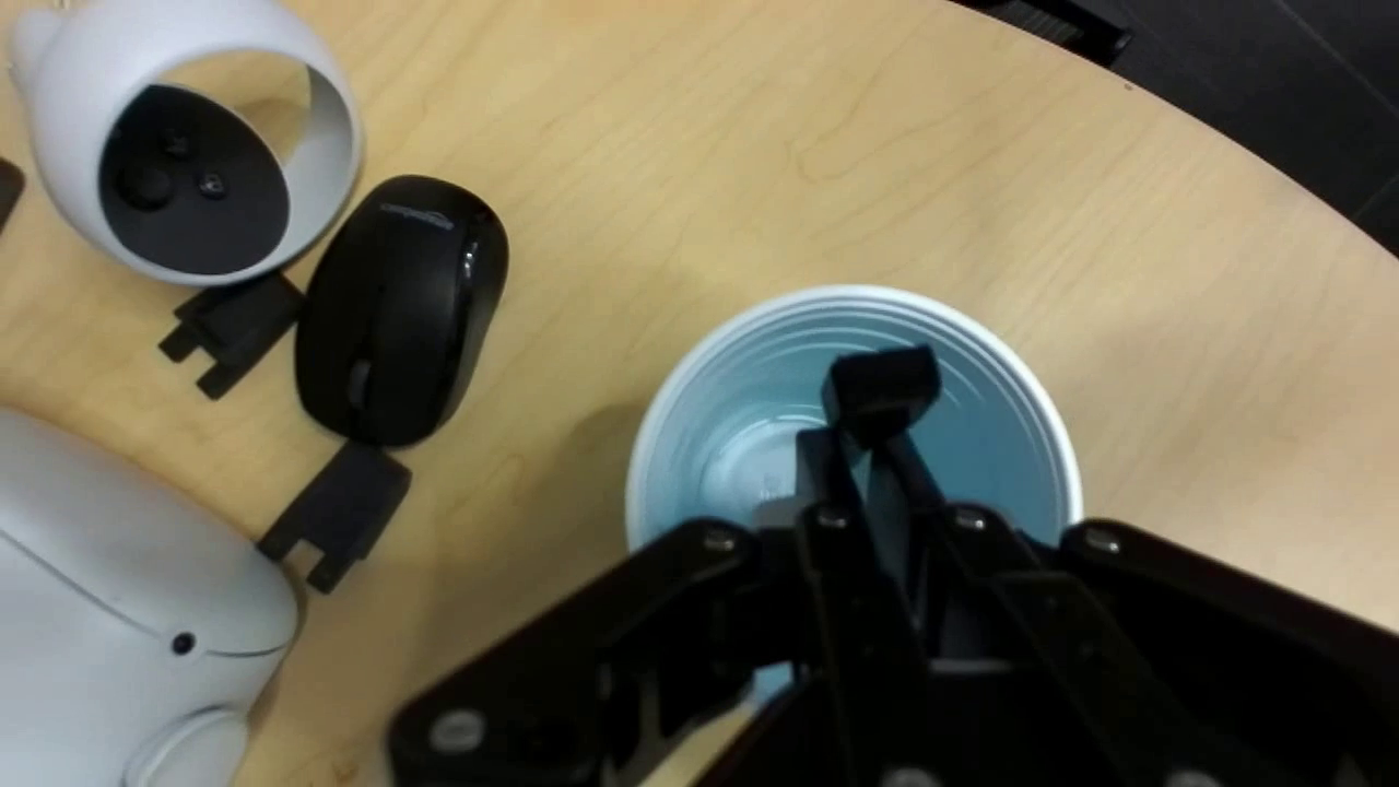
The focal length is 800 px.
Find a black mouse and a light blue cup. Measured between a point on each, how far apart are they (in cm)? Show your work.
Black mouse: pixel (406, 288), depth ≈ 26.8 cm
Light blue cup: pixel (1002, 460), depth ≈ 18.0 cm
Difference across the image ≈ 17.4 cm
Depth difference = 26.8 - 18.0 = 8.8 cm
Distance = sqrt(difference across the image^2 + depth difference^2) = sqrt(17.4^2 + 8.8^2) = 19.5 cm
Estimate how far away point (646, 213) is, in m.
0.305
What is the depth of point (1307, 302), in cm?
30.0
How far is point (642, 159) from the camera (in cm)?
30.8
